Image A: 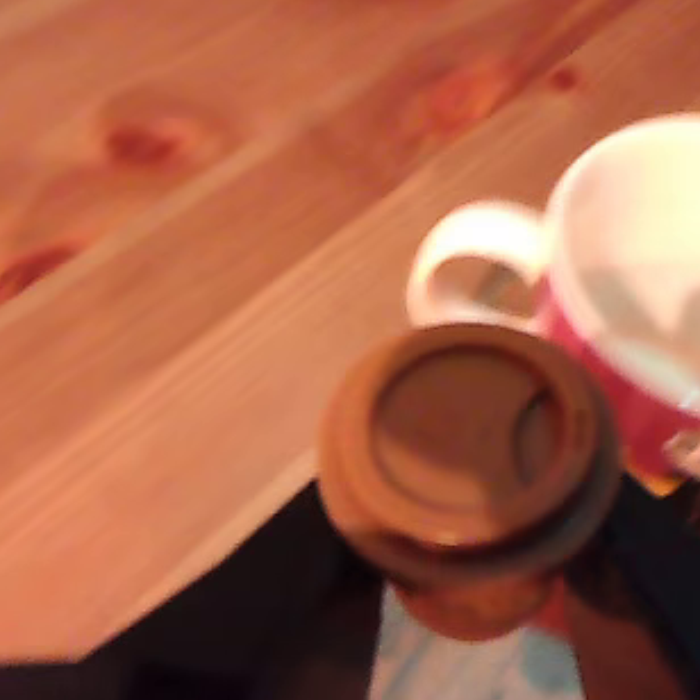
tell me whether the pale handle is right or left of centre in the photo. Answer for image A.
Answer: right
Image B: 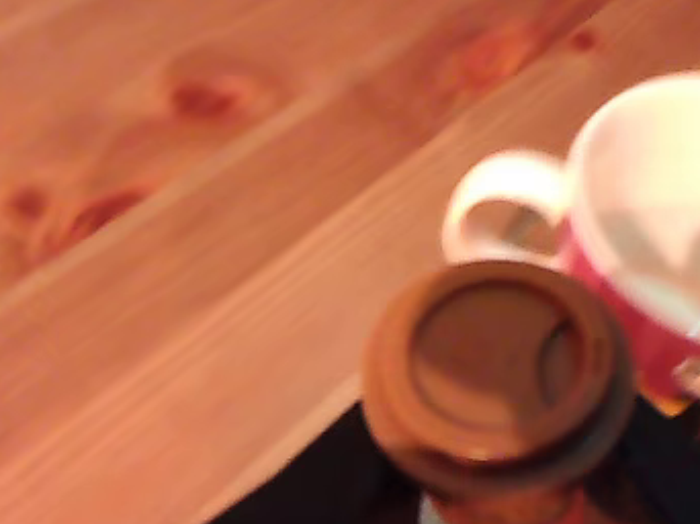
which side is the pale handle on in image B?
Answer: right
